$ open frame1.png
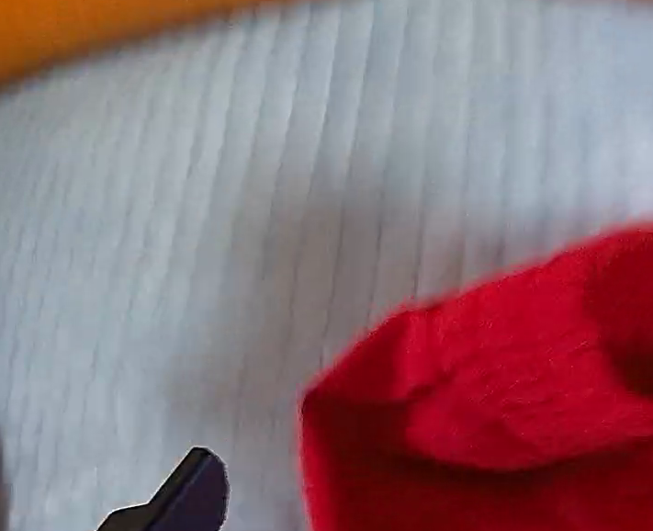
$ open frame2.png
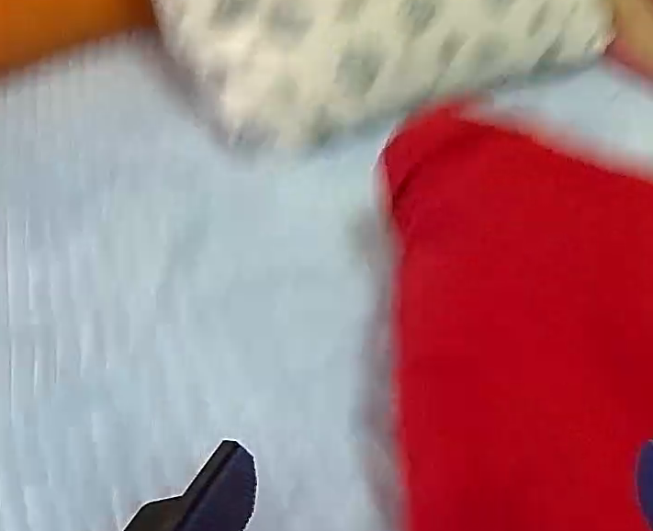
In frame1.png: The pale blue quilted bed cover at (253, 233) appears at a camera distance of 9.3 inches.
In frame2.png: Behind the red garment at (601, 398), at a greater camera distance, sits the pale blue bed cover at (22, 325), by 5.4 inches.
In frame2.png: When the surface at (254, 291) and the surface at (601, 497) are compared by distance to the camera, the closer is the surface at (601, 497).
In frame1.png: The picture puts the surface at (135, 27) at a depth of 11.8 inches.
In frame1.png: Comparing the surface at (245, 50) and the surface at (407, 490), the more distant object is the surface at (245, 50).
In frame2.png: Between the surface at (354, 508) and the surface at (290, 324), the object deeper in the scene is the surface at (290, 324).
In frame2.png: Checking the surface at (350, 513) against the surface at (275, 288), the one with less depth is the surface at (350, 513).
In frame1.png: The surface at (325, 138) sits 9.5 inches from the camera.
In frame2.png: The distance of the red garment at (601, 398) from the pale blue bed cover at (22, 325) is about 13.1 inches.
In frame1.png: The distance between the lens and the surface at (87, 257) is 10.3 inches.
